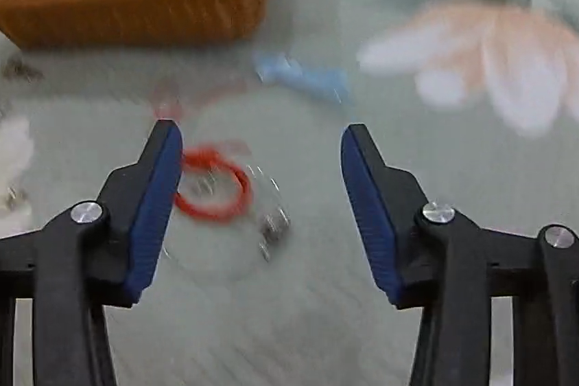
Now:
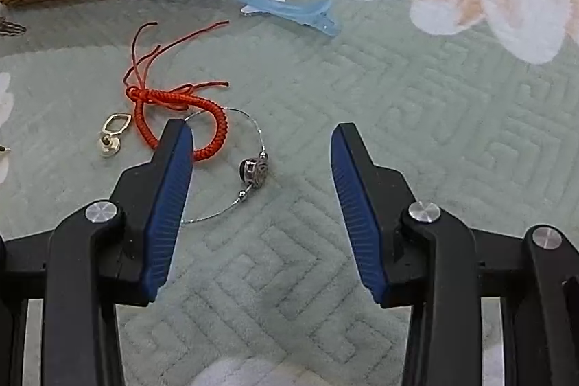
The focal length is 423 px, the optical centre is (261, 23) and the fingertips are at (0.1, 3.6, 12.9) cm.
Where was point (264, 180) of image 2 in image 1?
[283, 237]
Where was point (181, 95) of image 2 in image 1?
[203, 155]
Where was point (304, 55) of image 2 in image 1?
[318, 120]
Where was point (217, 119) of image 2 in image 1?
[239, 180]
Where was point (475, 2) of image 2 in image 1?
[478, 73]
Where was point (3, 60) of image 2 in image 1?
[20, 104]
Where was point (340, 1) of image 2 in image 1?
[351, 67]
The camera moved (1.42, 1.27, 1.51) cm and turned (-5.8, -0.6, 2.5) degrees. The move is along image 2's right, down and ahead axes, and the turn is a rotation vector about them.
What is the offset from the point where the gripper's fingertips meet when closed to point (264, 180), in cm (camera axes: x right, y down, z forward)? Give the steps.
Match in image 1: (283, 237)
Lens distortion: too large to triangulate
Estimated depth ≈ 15.8 cm
Right of the camera ≈ 0.1 cm
Down from the camera ≈ 6.1 cm
From the fingertips = (right, down, depth) - fingertips = (0.1, 6.1, 15.8) - (0.1, 3.6, 12.9) = (0.0, 2.5, 2.9) cm
Between the fingers? no
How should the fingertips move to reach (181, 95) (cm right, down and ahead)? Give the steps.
Match in image 1: (203, 155)
Lens distortion: small
Corrected for the turn = (203, 155) rotated by (5.8, 0.6, -2.5) degrees = (214, 111)
Parallax in x = 214 - 181 = 33 px
Pixels from centre = 214 - 261 = -47 px
Depth = (focal length · move right - pixels from centre · move ahead) / parallax = (423 · 1.42 - (-47) · 1.51) / 33 = (600.66 - (-70.97)) / 33 = 671.63 / 33 = 20.4 cm
Right of the camera ≈ -4.0 cm
Down from the camera ≈ 3.6 cm
From the fingertips = (right, down, depth) - fingertips = (-4.0, 3.6, 20.4) - (0.1, 3.6, 12.9) = (-4.1, 0.0, 7.5) cm
Between the fingers? no
